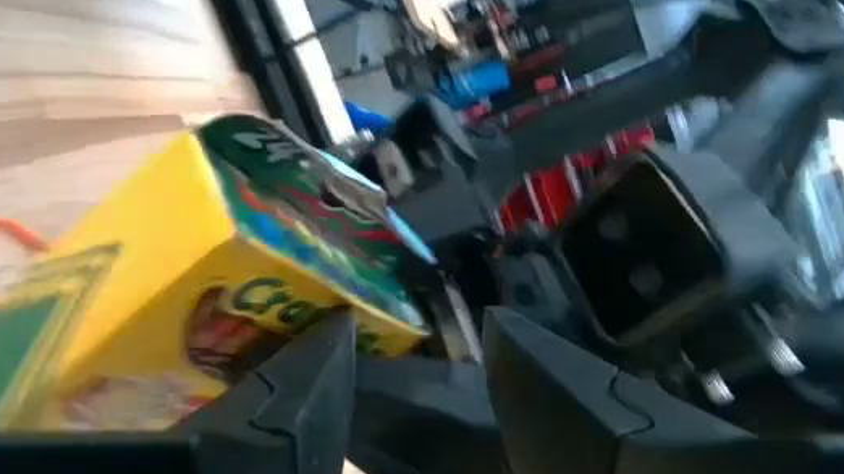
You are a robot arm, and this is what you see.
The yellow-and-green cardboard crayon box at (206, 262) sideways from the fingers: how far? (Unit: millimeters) Left by 36 mm.
